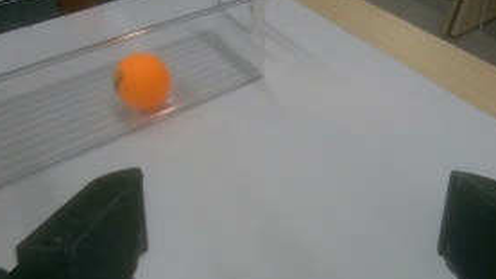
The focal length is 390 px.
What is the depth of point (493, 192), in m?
0.083
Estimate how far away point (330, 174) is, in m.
0.257
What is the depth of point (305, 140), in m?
0.278
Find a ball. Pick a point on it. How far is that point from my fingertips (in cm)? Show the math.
Where the fingertips would meet: at (287, 185), depth: about 11.2 cm
Ball: at (142, 81), depth: about 26.5 cm
Ahead = object depth - fingertip depth = 26.5 - 11.2 = 15.3 cm
Right of the fingertips: about -8.7 cm
Down from the fingertips: about -6.2 cm
Straight-line distance = sqrt(ahead^2 + right^2 + down^2) = sqrt(15.3^2 + (-8.7)^2 + (-6.2)^2) = 18.7 cm
